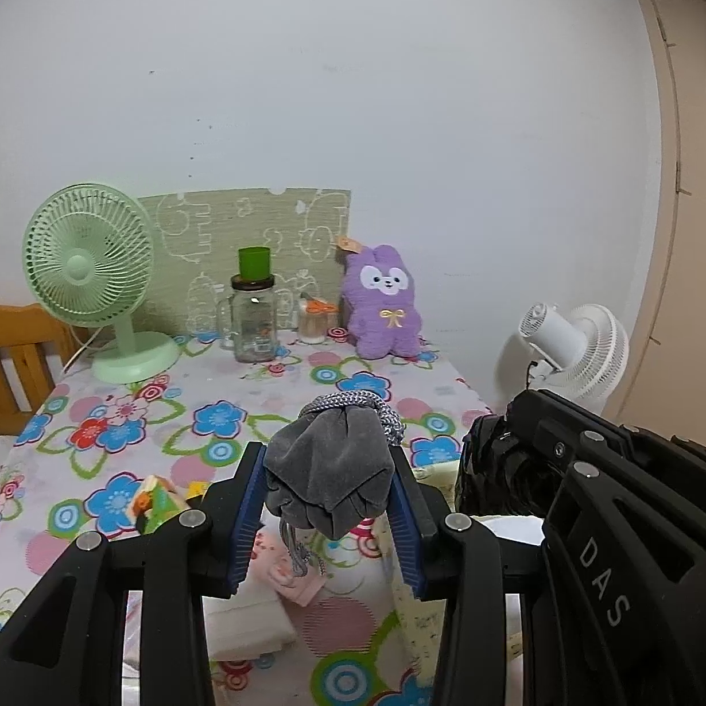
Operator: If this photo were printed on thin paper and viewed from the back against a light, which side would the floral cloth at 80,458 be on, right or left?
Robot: Right
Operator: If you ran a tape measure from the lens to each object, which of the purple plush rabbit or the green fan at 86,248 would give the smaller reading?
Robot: The green fan
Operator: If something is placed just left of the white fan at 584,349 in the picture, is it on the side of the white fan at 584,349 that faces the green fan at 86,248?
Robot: Yes
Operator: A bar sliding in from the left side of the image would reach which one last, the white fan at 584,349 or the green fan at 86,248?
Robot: The white fan
